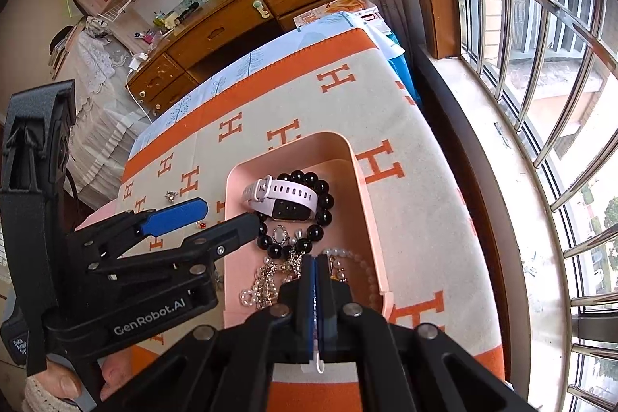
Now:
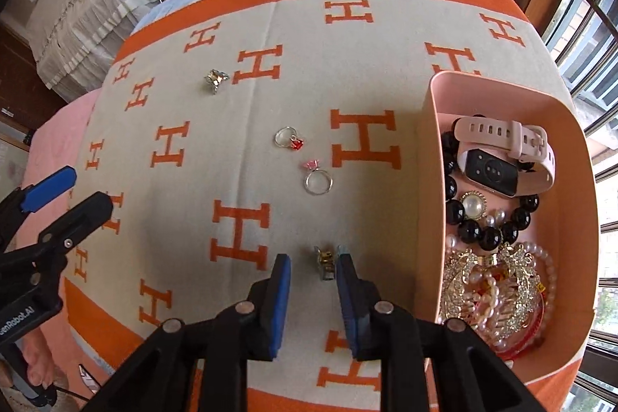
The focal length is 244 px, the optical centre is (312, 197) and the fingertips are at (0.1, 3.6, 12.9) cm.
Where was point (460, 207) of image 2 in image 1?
[266, 238]
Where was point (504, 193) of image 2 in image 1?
[301, 220]
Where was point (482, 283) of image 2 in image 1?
[285, 282]
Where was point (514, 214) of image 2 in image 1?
[307, 231]
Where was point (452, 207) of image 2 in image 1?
[259, 239]
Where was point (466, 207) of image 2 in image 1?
[275, 236]
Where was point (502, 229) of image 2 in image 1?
[295, 244]
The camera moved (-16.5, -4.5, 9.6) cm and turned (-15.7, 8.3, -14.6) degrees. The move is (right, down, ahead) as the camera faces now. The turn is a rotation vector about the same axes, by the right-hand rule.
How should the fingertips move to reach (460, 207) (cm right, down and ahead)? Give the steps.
Same point in image 1: (266, 238)
Lens distortion: too large to triangulate
Depth: about 12.3 cm
Right of the camera: about 8.6 cm
Down from the camera: about 0.5 cm
From the fingertips = (right, down, depth) - fingertips = (8.6, 0.5, 12.3) - (0.1, 3.6, 12.9) = (8.5, -3.1, -0.6) cm
Between the fingers? no
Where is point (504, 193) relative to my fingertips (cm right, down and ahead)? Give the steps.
Same point in image 1: (301, 220)
Lens distortion: too large to triangulate
Depth: about 12.1 cm
Right of the camera: about 12.4 cm
Down from the camera: about -0.3 cm
From the fingertips = (right, down, depth) - fingertips = (12.4, -0.3, 12.1) - (0.1, 3.6, 12.9) = (12.3, -3.9, -0.8) cm
Between the fingers? no
